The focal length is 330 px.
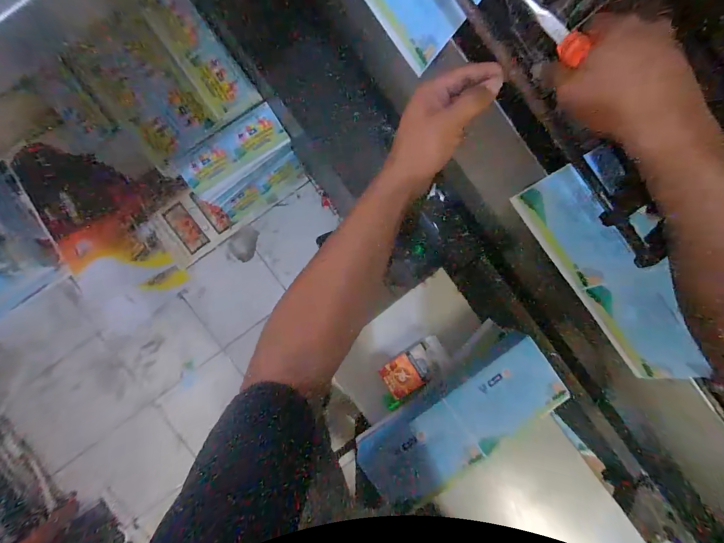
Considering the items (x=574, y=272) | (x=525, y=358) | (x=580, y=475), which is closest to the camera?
(x=574, y=272)

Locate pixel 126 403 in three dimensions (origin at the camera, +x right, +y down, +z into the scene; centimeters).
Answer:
(-87.0, 48.7, 120.2)

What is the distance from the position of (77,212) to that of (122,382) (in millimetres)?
628

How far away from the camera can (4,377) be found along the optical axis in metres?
1.140

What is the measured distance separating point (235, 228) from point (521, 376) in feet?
3.435

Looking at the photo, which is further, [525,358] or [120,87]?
[120,87]

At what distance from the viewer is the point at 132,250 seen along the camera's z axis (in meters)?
1.174

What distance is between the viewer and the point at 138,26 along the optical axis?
826mm

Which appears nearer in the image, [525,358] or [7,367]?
[525,358]

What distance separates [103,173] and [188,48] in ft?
1.785

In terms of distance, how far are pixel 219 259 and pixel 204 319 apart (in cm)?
22.7

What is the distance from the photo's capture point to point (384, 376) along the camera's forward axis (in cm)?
50.7

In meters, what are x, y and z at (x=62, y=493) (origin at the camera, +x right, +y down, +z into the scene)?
(-1.100, 0.816, 1.195)

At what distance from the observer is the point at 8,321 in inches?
43.94

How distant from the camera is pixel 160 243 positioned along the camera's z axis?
3.843 feet

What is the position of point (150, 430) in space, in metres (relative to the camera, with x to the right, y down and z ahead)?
(-0.795, 0.599, 1.221)

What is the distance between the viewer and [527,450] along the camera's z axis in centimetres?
63.8

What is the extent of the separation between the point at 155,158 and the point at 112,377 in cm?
81.9

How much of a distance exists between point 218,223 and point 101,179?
397 mm

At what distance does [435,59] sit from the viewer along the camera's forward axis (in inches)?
15.91

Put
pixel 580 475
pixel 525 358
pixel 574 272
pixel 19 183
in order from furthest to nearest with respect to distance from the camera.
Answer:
pixel 19 183
pixel 580 475
pixel 525 358
pixel 574 272

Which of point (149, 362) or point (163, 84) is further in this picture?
point (149, 362)

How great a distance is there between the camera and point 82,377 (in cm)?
119.9
